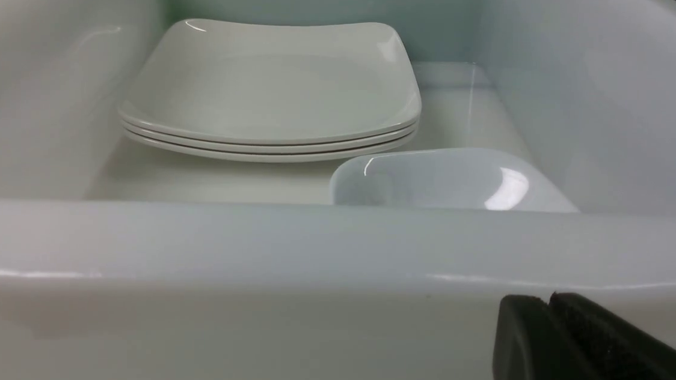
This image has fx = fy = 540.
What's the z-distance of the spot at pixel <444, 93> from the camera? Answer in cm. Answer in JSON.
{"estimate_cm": 54.1}
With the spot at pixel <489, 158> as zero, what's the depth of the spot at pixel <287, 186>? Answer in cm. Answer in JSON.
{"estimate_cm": 8.1}
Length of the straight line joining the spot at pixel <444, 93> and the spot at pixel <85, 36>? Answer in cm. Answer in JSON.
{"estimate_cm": 32.3}
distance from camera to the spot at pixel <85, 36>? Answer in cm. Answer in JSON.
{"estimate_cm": 39.0}
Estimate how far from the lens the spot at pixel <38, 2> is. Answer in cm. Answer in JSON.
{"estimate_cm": 32.9}
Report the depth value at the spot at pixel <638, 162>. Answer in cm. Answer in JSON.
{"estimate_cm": 30.7}
